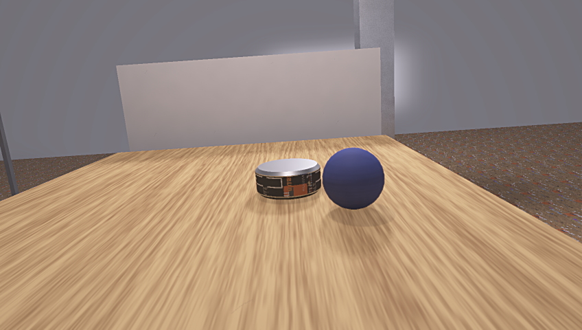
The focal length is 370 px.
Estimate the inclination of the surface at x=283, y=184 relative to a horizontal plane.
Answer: 90 degrees
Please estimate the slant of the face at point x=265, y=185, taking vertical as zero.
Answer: 0 degrees
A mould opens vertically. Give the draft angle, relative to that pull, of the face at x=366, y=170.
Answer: 27 degrees
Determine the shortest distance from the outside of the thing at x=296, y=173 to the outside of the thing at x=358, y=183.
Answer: 3.4 cm
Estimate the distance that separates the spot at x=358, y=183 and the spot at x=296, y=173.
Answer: 9.7 cm
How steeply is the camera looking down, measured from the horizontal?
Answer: 13 degrees
